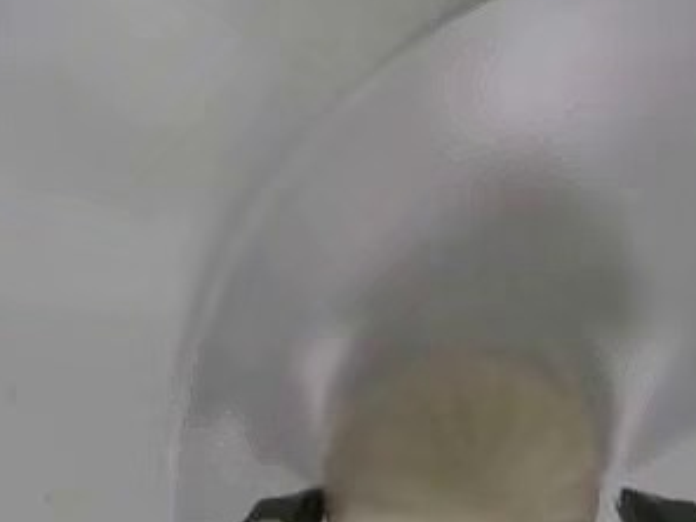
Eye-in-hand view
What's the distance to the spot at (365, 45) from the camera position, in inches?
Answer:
10.0
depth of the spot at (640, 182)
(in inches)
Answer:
9.2
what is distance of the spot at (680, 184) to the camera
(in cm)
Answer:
23.2
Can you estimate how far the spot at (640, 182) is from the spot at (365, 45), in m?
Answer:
0.098
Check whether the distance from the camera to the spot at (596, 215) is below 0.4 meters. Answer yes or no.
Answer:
Yes
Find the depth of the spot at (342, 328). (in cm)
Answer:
23.5
